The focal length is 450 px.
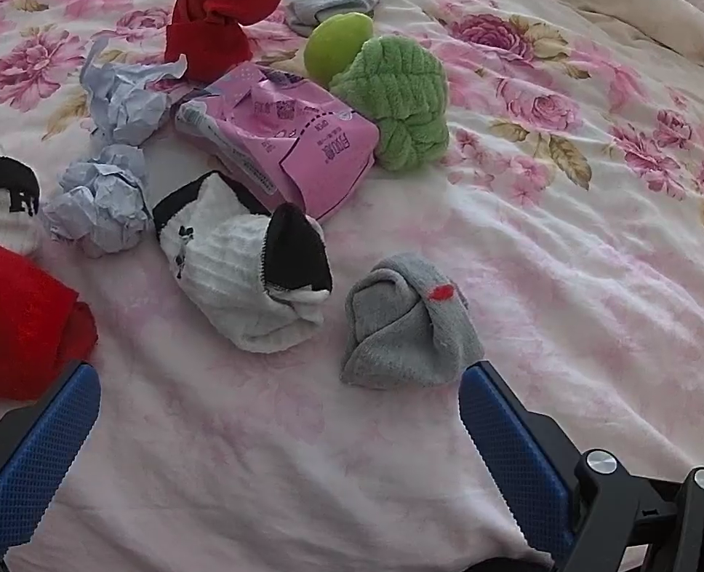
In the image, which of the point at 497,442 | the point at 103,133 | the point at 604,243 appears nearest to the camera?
the point at 497,442

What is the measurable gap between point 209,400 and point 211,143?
0.490 ft

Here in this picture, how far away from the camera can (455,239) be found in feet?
0.867

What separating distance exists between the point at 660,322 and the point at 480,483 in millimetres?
175

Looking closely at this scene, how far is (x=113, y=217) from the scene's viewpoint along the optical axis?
19.6 centimetres

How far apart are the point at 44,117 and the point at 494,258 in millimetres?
327

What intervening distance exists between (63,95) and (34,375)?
0.748 feet

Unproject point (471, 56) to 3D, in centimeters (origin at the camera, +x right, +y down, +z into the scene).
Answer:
(11.6, -20.3, 36.0)

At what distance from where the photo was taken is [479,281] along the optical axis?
0.253 m

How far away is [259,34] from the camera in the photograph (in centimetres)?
32.2

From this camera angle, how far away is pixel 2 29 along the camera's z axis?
0.281m

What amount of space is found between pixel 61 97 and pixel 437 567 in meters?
0.395

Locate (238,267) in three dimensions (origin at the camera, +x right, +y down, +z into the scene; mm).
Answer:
(-48, -8, 185)

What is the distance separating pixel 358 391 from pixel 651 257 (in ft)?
0.848

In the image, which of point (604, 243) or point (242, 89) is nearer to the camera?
point (242, 89)

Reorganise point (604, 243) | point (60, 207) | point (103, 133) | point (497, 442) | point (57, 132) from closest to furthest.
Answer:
point (497, 442) < point (60, 207) < point (103, 133) < point (57, 132) < point (604, 243)

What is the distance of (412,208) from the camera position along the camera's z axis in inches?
10.63

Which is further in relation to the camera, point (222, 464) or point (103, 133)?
point (103, 133)

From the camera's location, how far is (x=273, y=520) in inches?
7.35

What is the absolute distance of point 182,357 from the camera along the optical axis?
0.207 m

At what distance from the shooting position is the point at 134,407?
19.5 centimetres

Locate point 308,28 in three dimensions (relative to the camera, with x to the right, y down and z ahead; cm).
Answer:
(-3.1, -21.8, 33.5)

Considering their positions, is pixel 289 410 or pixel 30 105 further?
pixel 30 105
